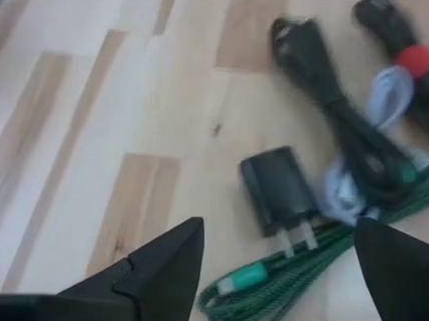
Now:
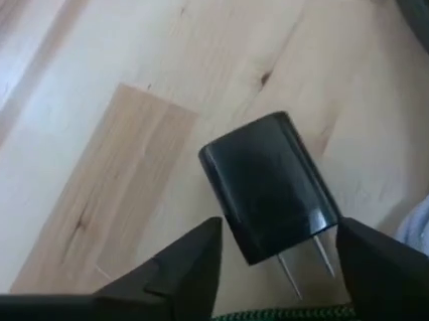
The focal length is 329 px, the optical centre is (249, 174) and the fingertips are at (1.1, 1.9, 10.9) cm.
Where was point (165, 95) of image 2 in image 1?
[157, 152]
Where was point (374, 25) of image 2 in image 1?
[271, 86]
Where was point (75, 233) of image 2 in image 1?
[115, 253]
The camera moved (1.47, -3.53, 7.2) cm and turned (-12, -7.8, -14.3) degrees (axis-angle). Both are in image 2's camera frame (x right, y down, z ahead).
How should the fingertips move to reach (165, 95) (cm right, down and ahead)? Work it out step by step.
Match in image 1: (157, 152)
Lens distortion: small
With the camera's turn undone = (157, 152) rotated by (12, 7.8, 14.3) degrees = (218, 66)
Shift in x = 218 - 165 = 53 px
Pixels from centre = 218 - 249 = -31 px
Depth = (focal length * move right - pixels from centre * move ahead) / shift = (329 * 1.47 - (-31) * 7.2) / 53 = (483.63 - (-223.2)) / 53 = 706.83 / 53 = 13.3 cm
Right of the camera = (x - centre x) * depth / focal length = (165 - 249) * 13.3 / 329 = -3.4 cm
Down from the camera = (y - centre y) * depth / focal length = (95 - 174) * 13.3 / 329 = -3.2 cm
From the fingertips = (right, down, depth) - fingertips = (-3.4, -3.2, 13.3) - (1.1, 1.9, 10.9) = (-4.5, -5.1, 2.4) cm
Would the fingertips close on that exact spot? no
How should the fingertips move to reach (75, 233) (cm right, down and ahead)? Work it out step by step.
Match in image 1: (115, 253)
Lens distortion: small
With the camera's turn undone = (115, 253) rotated by (12, 7.8, 14.3) degrees = (160, 154)
Shift in x = 160 - 75 = 85 px
Pixels from centre = 160 - 249 = -89 px
Depth = (focal length * move right - pixels from centre * move ahead) / shift = (329 * 1.47 - (-89) * 7.2) / 85 = (483.63 - (-640.8)) / 85 = 1124.43 / 85 = 13.2 cm
Right of the camera = (x - centre x) * depth / focal length = (75 - 249) * 13.2 / 329 = -7.0 cm
Down from the camera = (y - centre y) * depth / focal length = (233 - 174) * 13.2 / 329 = 2.4 cm
From the fingertips = (right, down, depth) - fingertips = (-7.0, 2.4, 13.2) - (1.1, 1.9, 10.9) = (-8.1, 0.5, 2.3) cm
Would the fingertips close on that exact spot? no
